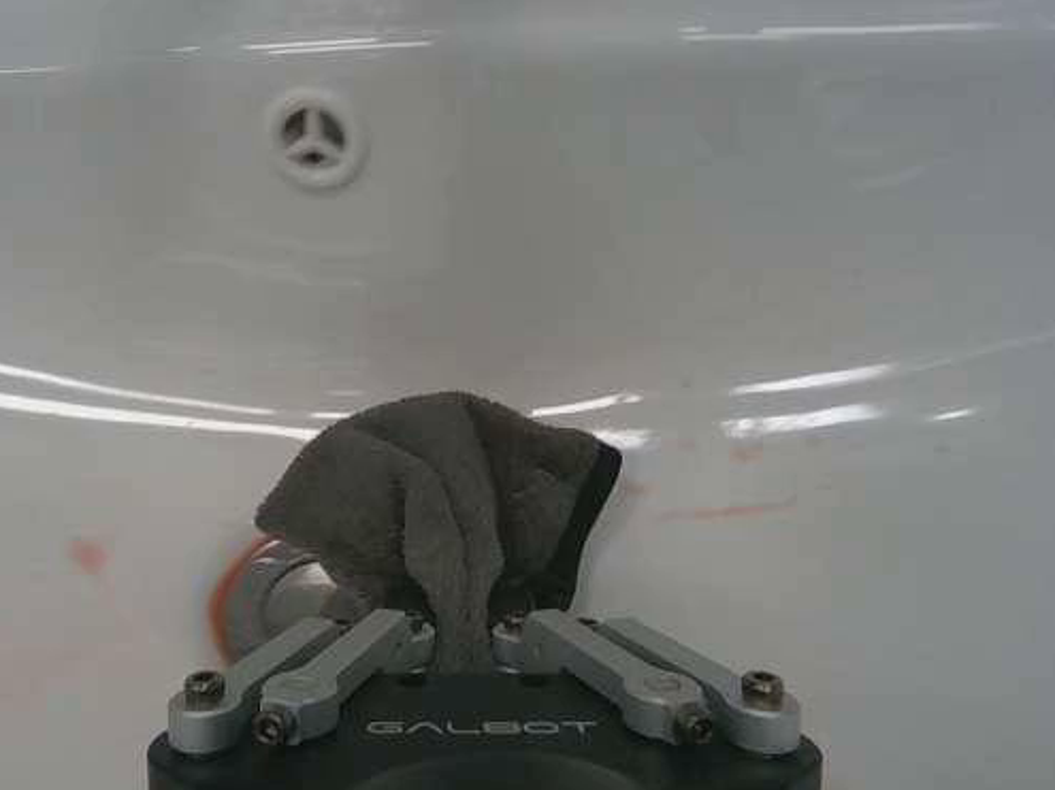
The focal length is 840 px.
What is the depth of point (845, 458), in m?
0.240
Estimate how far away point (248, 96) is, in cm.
22.2
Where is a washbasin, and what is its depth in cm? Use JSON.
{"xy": [712, 179], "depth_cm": 21.1}
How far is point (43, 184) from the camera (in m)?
0.247
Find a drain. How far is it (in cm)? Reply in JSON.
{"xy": [310, 122], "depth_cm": 22.3}
